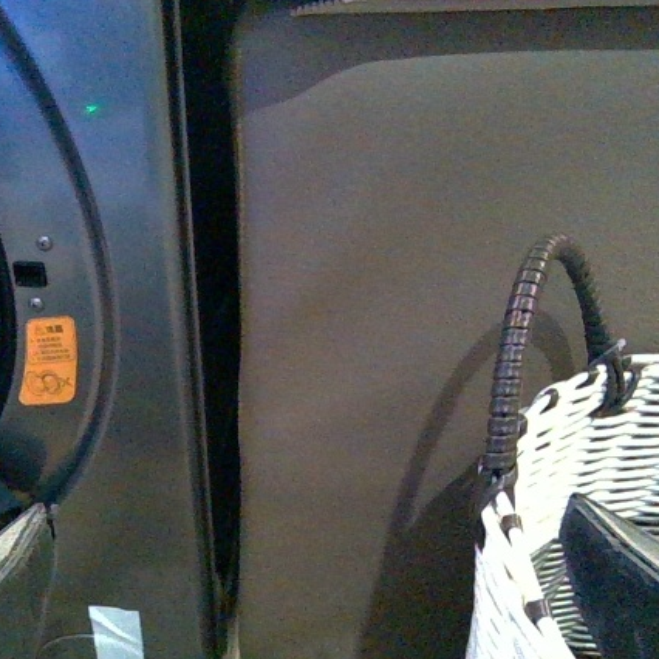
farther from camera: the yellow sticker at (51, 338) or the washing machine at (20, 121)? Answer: The yellow sticker
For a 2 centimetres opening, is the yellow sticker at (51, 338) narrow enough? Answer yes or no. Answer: No
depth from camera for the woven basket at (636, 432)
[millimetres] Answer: 356 millimetres
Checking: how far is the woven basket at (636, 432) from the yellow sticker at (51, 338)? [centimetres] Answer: 35.0 centimetres
